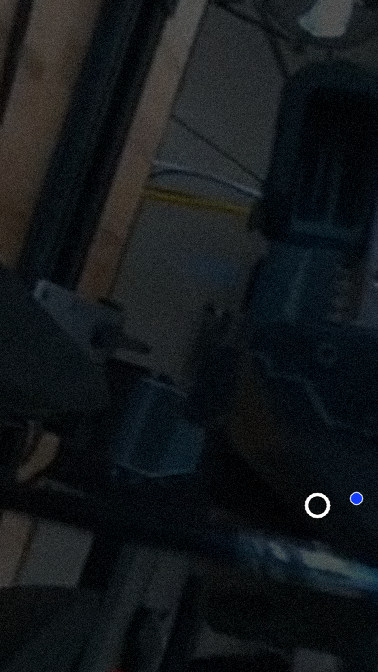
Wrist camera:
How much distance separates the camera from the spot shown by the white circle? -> Approximately 13.9cm
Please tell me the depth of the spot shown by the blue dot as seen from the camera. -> Approximately 13.6cm
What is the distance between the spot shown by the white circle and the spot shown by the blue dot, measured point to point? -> Approximately 0.7cm
